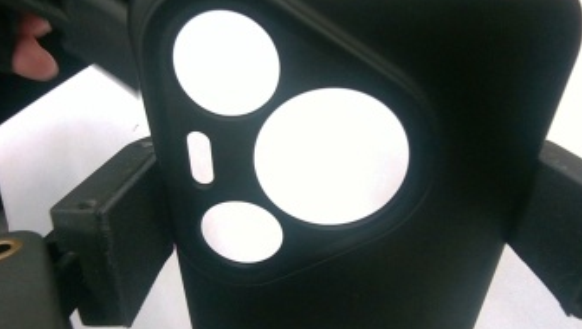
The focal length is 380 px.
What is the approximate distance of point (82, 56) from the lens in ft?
0.466

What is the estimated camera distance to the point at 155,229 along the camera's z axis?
0.081m

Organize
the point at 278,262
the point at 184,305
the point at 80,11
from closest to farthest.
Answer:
1. the point at 278,262
2. the point at 80,11
3. the point at 184,305

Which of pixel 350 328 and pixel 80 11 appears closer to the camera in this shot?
pixel 350 328

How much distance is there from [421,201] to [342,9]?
42 millimetres

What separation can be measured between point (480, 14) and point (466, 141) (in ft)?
0.076

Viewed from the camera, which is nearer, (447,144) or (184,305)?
(447,144)

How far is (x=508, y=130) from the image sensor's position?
0.070m

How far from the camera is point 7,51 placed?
14.9 cm

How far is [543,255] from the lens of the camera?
0.246ft

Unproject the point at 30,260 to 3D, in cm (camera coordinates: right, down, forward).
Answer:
(-4.3, 1.6, 6.3)

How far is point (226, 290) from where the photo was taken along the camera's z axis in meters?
0.094

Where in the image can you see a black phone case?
(357, 151)

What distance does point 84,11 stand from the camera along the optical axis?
0.436 ft

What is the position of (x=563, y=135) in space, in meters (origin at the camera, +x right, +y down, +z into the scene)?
(0.165, -0.017, 0.218)

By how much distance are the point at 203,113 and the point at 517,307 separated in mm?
179

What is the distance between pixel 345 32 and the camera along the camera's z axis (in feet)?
0.220
